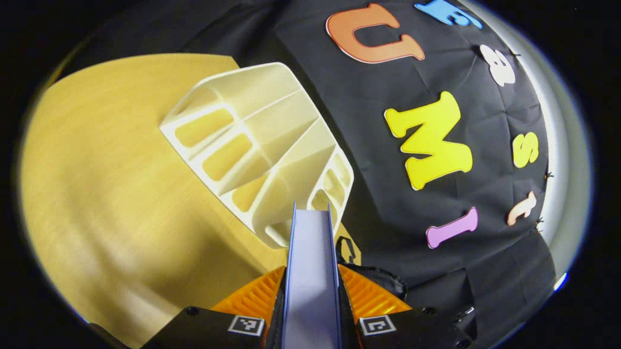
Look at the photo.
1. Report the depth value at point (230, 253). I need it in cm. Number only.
29.1
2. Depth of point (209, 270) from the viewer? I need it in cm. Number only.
23.9
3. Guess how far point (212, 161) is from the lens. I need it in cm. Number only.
34.4
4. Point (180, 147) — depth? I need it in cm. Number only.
28.2
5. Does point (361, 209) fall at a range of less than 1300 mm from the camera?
yes
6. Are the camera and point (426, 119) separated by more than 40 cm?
yes
